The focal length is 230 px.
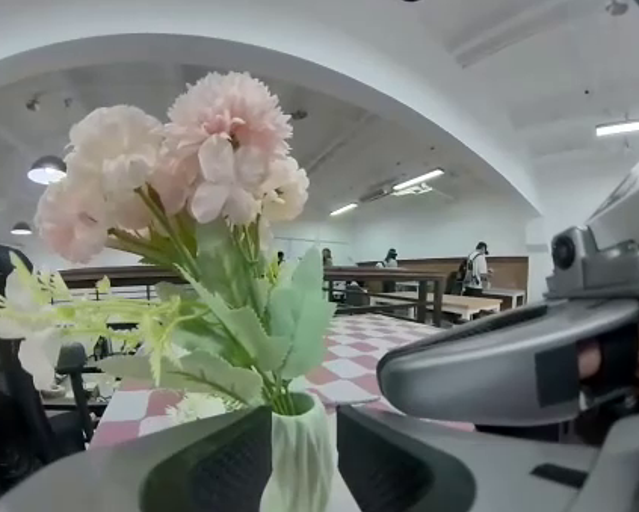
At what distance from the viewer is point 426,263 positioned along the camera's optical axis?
530.9 cm

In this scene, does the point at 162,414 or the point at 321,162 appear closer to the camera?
the point at 162,414

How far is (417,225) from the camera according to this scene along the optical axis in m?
5.563

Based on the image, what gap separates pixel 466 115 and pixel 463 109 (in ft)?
0.219

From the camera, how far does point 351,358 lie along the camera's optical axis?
0.512 metres

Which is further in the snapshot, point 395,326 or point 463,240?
point 463,240

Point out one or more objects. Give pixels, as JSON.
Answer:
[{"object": "vase", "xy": [301, 464]}]

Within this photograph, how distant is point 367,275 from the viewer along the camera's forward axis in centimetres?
124.8

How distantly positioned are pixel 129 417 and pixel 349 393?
0.349 m

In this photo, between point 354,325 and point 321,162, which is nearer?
point 354,325

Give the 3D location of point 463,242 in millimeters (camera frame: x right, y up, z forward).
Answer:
(3136, 377, 4703)

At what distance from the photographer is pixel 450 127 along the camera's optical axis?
1.783 metres

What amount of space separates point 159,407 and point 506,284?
212.72 inches

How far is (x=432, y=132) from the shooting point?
1.767 m

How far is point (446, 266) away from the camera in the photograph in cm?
493.3

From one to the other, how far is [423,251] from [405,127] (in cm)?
419.1

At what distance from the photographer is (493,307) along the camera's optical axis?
1.878 meters

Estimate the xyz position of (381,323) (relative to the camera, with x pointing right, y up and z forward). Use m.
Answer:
(0.260, -0.275, 0.905)
